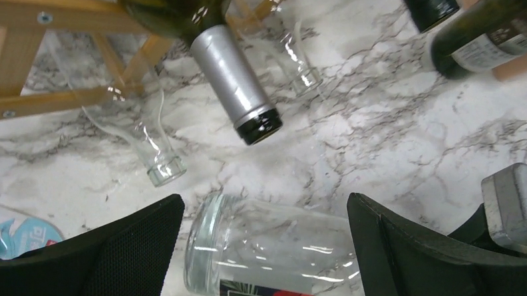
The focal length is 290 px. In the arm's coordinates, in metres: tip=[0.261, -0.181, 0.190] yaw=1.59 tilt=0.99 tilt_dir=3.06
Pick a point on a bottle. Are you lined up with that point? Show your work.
Bottle: pixel (504, 28)
Where the gripper would land if lowered straight down: (246, 196)
Error right in the picture ≈ 0.237 m
Error up in the picture ≈ 0.160 m
Picture right, in the arm's axes = (cos(yaw), sin(yaw)) = (cos(1.59), sin(1.59)) = (-0.019, 1.000)
Picture up, in the arm's axes = (-sin(yaw), cos(yaw)) = (-1.000, -0.019)
Move = error right · picture right + error up · picture up = 0.237 · (-0.019, 1.000) + 0.160 · (-1.000, -0.019) = (-0.165, 0.234) m
Goal = tip + move = (0.261, -0.181) + (-0.165, 0.234) = (0.096, 0.053) m
Length of the move = √((-0.165)² + 0.234²) = 0.286 m
Lined up (within 0.02 m)? 0.286 ≥ 0.02, so no
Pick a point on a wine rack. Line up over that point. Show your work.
Wine rack: pixel (24, 16)
Where the gripper would land if lowered straight down: (246, 196)
Error right in the picture ≈ -0.126 m
Error up in the picture ≈ 0.095 m
Picture right, in the arm's axes = (cos(yaw), sin(yaw)) = (cos(1.59), sin(1.59)) = (-0.019, 1.000)
Picture up, in the arm's axes = (-sin(yaw), cos(yaw)) = (-1.000, -0.019)
Move = error right · picture right + error up · picture up = -0.126 · (-0.019, 1.000) + 0.095 · (-1.000, -0.019) = (-0.093, -0.128) m
Goal = tip + move = (0.261, -0.181) + (-0.093, -0.128) = (0.168, -0.309) m
Length of the move = √((-0.093)² + (-0.128)²) = 0.158 m
Lined up to begin with (within 0.02 m)? 0.158 ≥ 0.02, so no
